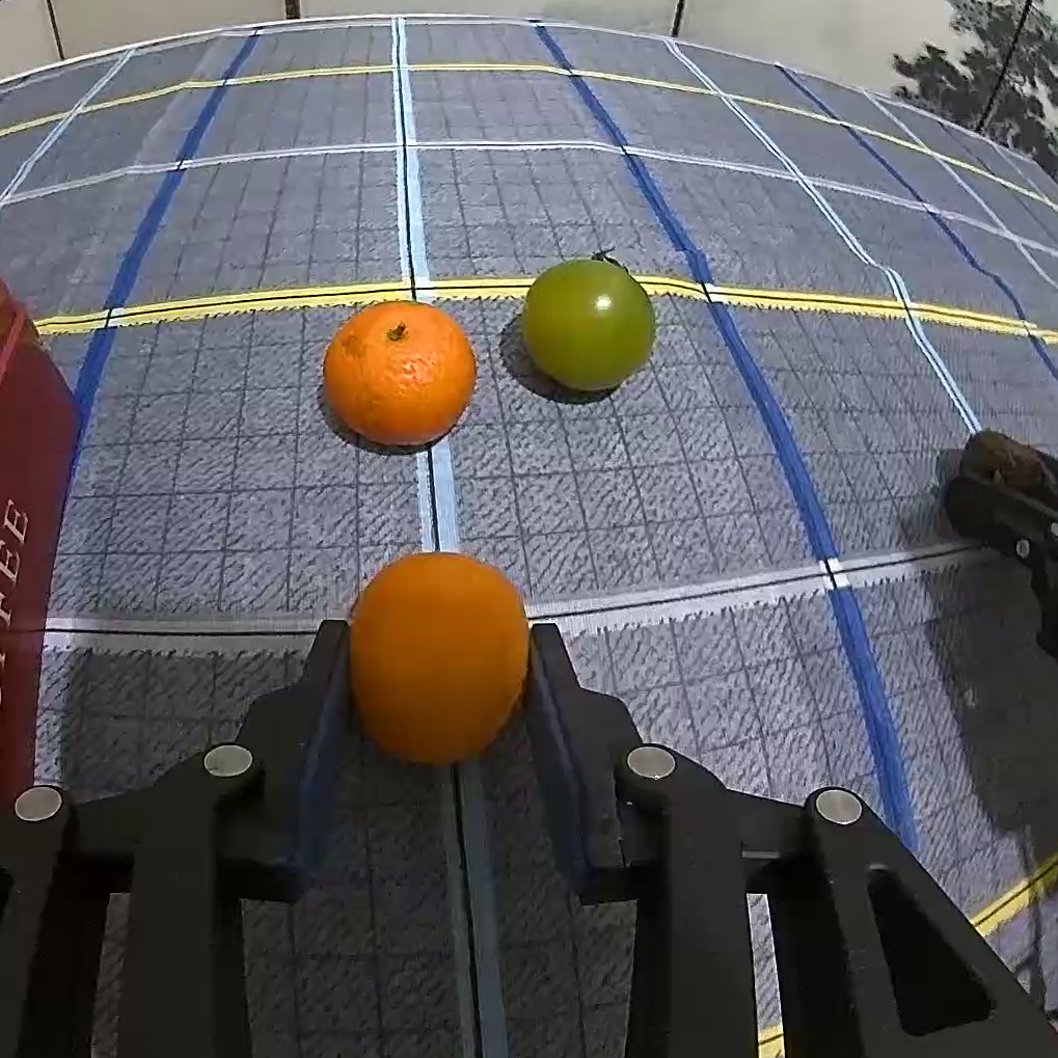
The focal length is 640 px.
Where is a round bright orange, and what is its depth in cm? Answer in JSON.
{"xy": [401, 368], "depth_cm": 14.6}
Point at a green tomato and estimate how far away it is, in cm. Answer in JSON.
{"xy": [591, 325], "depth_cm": 15.5}
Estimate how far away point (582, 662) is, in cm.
13.3
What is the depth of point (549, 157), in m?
0.26
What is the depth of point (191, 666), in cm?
13.0
